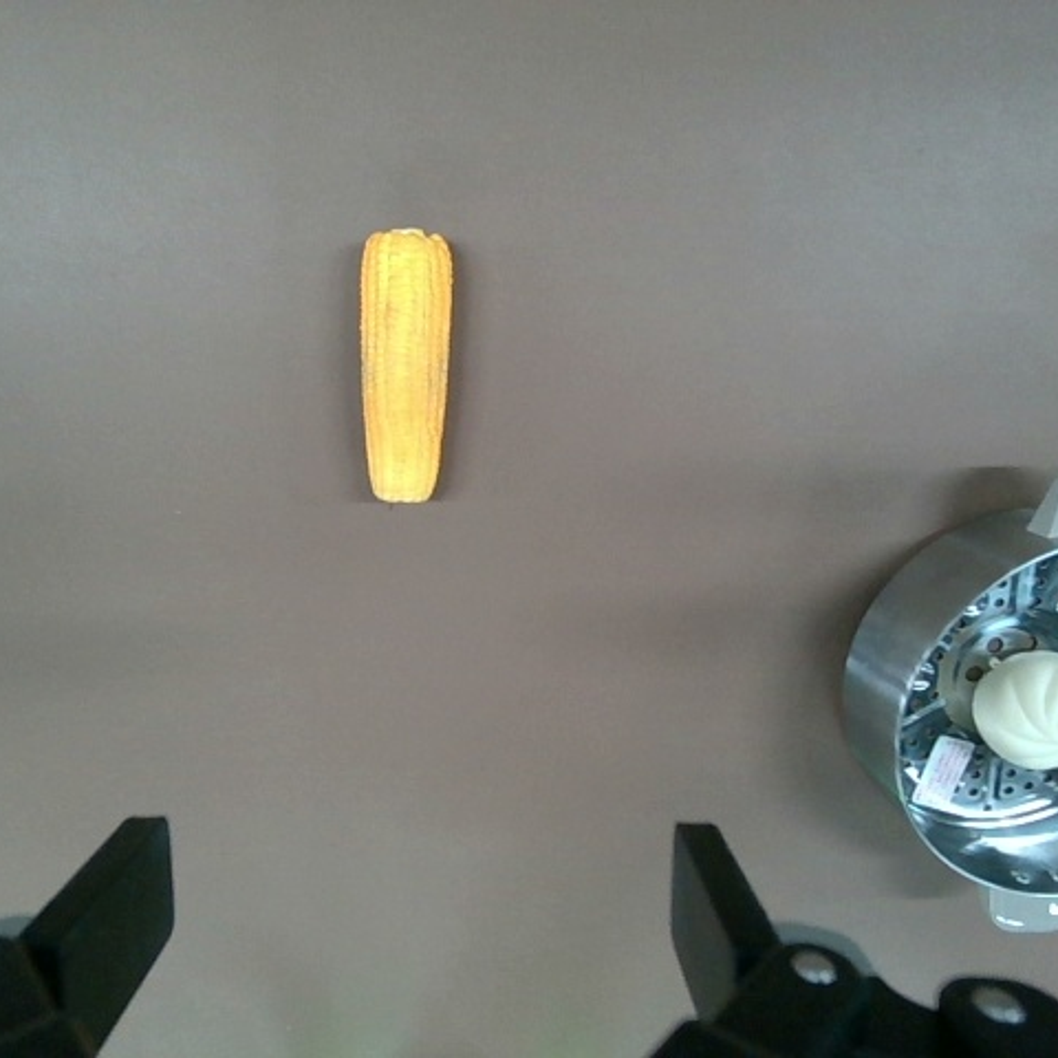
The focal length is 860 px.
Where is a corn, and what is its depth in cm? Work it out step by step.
Pixel: (404, 325)
Edge pixels: (405, 230), (405, 501)
Size in pixels = 501 - 230 = 271 px
Physical size ≈ 15.2 cm
Distance = focal length * physical size / size in pixels = 860 * 15.2 / 271 = 48.2 cm
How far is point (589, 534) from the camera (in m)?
0.551
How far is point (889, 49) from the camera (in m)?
0.482
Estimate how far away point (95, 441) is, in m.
0.525
